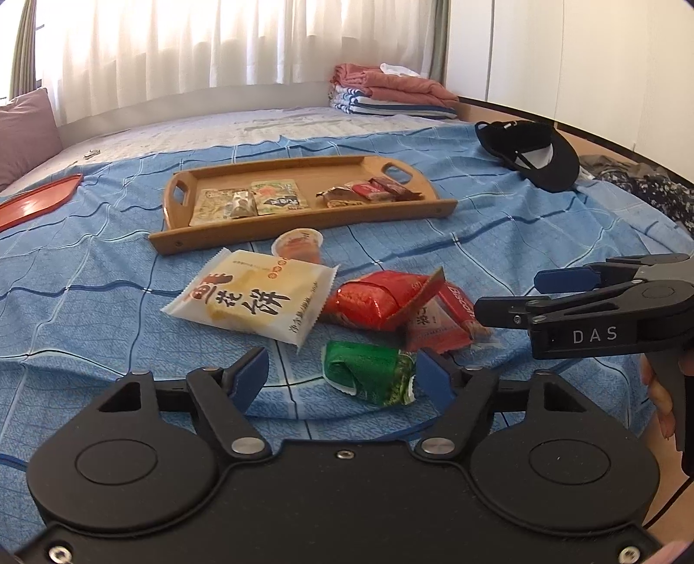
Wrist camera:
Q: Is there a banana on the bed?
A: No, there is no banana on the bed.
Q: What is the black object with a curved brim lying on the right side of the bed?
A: It is a black cap.
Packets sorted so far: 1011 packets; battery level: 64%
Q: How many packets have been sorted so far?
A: 1011 packets
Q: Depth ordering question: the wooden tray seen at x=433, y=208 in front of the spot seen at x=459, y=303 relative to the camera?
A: no
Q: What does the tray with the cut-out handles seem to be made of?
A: It seems to be made of wood.
